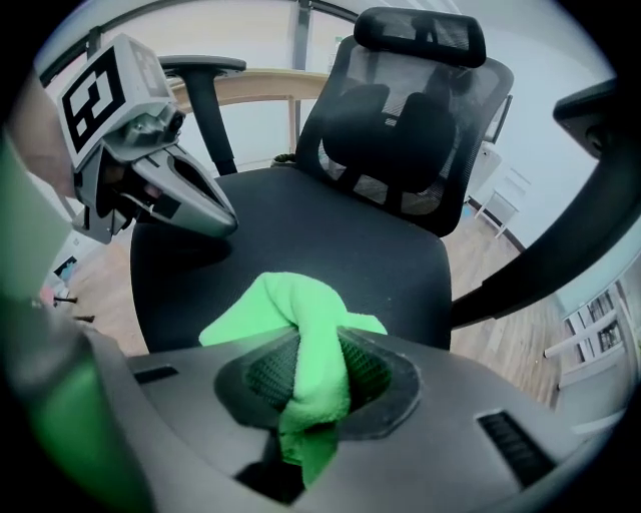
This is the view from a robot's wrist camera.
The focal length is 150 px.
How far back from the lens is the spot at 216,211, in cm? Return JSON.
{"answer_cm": 11.3}
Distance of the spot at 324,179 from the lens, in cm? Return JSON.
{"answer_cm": 44.4}
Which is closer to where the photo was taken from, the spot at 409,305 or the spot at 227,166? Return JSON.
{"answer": "spot at 409,305"}
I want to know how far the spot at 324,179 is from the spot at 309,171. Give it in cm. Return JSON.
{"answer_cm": 5.2}
